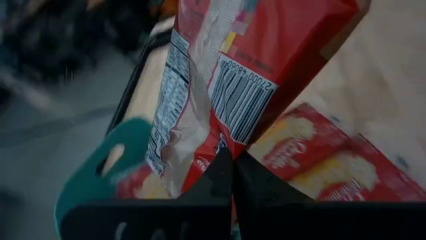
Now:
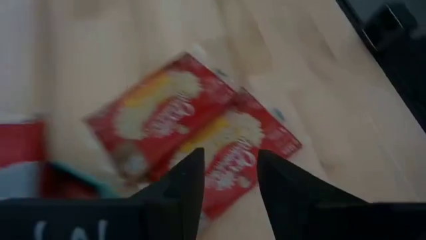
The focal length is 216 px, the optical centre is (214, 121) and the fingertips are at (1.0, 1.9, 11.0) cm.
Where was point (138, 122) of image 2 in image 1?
[261, 154]
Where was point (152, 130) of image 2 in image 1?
[270, 161]
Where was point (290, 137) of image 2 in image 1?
[414, 186]
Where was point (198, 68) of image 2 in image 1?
[313, 115]
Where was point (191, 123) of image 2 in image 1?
[302, 160]
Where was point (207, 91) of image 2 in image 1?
[320, 134]
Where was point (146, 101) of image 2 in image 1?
[269, 139]
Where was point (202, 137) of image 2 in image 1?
[312, 173]
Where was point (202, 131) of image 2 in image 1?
[313, 168]
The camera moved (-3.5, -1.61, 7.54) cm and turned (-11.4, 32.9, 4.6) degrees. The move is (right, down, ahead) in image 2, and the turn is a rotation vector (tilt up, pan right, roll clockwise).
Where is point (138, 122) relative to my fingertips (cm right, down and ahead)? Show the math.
In image 1: (261, 154)
Lens distortion: small, but the shift is too small to rely on once the turn is undone
Estimated depth ~ 27.7 cm
Right of the camera = (x - centre x) * depth / focal length = (138 - 214) * 27.7 / 216 = -9.7 cm
Down from the camera = (y - centre y) * depth / focal length = (122 - 121) * 27.7 / 216 = 0.1 cm
Offset = (right, down, depth) - fingertips = (-9.7, 0.1, 27.7) - (1.0, 1.9, 11.0) = (-10.7, -1.8, 16.7) cm
Between the fingers? no
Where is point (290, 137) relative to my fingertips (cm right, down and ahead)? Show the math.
In image 1: (414, 186)
Lens distortion: small
Without the rotation = (414, 186) rotated by (11.4, -32.9, -4.6) degrees = (251, 122)
Shift in x = 251 - 290 = -39 px
Pixels from centre = 251 - 214 = 37 px
Depth = (focal length * move right - pixels from centre * move ahead) / shift = (216 * (-3.5) - 37 * 7.54) / (-39) = (-756 - 278.98) / (-39) = -1034.98 / (-39) = 26.5 cm
Right of the camera = (x - centre x) * depth / focal length = (290 - 214) * 26.5 / 216 = 9.3 cm
Down from the camera = (y - centre y) * depth / focal length = (137 - 121) * 26.5 / 216 = 2.0 cm
Offset = (right, down, depth) - fingertips = (9.3, 2.0, 26.5) - (1.0, 1.9, 11.0) = (8.3, 0.1, 15.5) cm
Between the fingers? no
